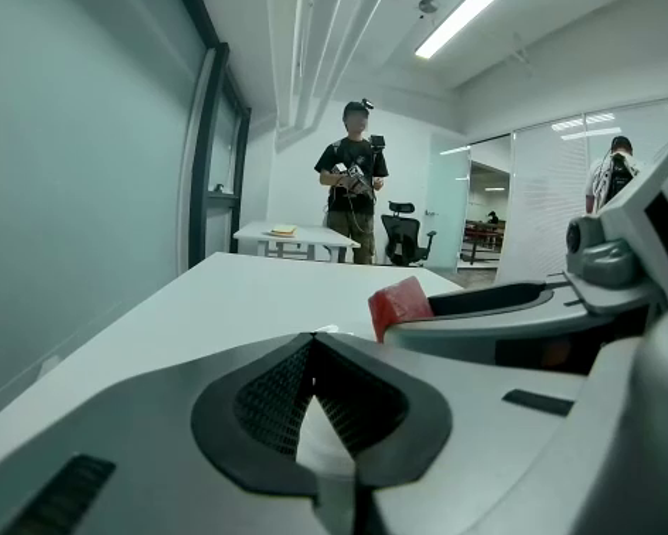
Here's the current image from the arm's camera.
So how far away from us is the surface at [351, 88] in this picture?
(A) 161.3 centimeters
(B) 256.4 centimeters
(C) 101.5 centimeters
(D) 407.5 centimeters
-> (B)
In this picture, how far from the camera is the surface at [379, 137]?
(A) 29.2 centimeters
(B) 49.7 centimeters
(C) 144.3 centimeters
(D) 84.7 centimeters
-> (C)
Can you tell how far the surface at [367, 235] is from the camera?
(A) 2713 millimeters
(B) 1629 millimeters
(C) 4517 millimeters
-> (B)
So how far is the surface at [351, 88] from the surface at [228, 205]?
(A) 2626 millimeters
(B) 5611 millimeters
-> (A)
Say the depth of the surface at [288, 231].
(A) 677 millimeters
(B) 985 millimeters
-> (B)
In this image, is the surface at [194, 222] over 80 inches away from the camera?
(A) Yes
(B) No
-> (B)
